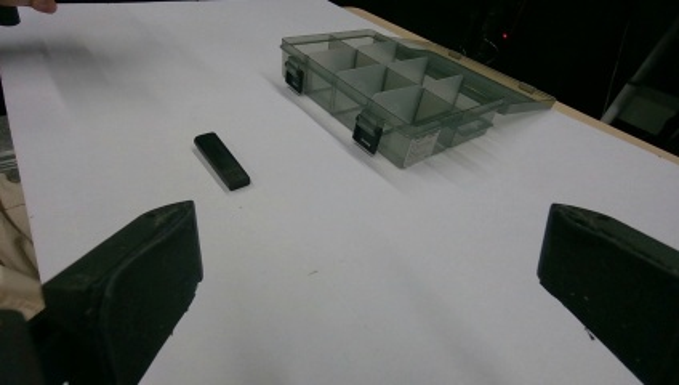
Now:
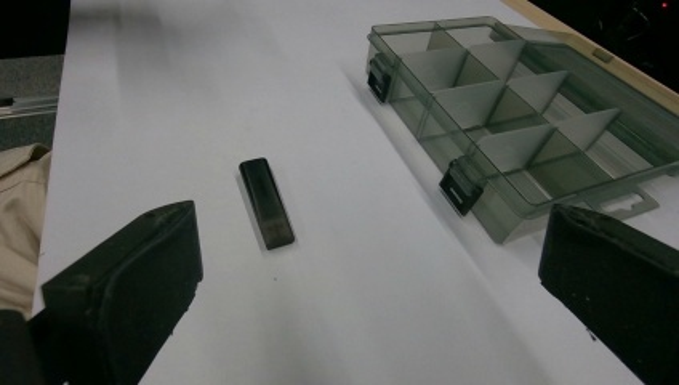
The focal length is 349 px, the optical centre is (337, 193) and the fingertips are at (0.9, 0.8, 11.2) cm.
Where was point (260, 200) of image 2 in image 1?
[216, 157]
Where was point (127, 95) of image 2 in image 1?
[74, 107]
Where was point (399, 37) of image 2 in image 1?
[306, 46]
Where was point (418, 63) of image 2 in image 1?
[322, 60]
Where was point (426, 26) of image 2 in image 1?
[324, 38]
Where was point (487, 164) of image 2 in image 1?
[382, 111]
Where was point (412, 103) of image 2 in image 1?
[323, 92]
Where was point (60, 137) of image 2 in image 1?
[17, 143]
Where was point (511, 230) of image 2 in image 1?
[405, 154]
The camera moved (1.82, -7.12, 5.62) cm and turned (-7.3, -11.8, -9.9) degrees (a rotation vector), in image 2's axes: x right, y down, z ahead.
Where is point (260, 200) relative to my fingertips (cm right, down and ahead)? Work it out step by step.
In image 1: (216, 157)
Lens distortion: small
With the camera's turn undone = (216, 157) rotated by (7.3, 11.8, 9.9) degrees = (301, 100)
Parallax in y = 100 - 200 = -100 px
Pixels from centre = 100 - 193 = -93 px
Depth = (focal length * move down - pixels from centre * move ahead) / parallax = (349 * (-7.12) - (-93) * 5.62) / (-100) = (-2484.88 - (-522.66)) / (-100) = -1962.22 / (-100) = 19.6 cm
Right of the camera = (x - centre x) * depth / focal length = (260 - 337) * 19.6 / 349 = -4.3 cm
Down from the camera = (y - centre y) * depth / focal length = (200 - 193) * 19.6 / 349 = 0.4 cm
From the fingertips = (right, down, depth) - fingertips = (-4.3, 0.4, 19.6) - (0.9, 0.8, 11.2) = (-5.2, -0.4, 8.4) cm
Is that point where the fingertips would close? no
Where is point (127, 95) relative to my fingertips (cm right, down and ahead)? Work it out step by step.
In image 1: (74, 107)
Lens distortion: small
With the camera's turn undone = (74, 107) rotated by (7.3, 11.8, 9.9) degrees = (184, 36)
Parallax in y = 36 - 95 = -59 px
Pixels from centre = 36 - 193 = -157 px
Depth = (focal length * move down - pixels from centre * move ahead) / parallax = (349 * (-7.12) - (-157) * 5.62) / (-59) = (-2484.88 - (-882.34)) / (-59) = -1602.54 / (-59) = 27.2 cm
Right of the camera ≈ -16.6 cm
Down from the camera ≈ -7.7 cm
From the fingertips = (right, down, depth) - fingertips = (-16.6, -7.7, 27.2) - (0.9, 0.8, 11.2) = (-17.5, -8.5, 16.0) cm
Is that point where the fingertips would close? no
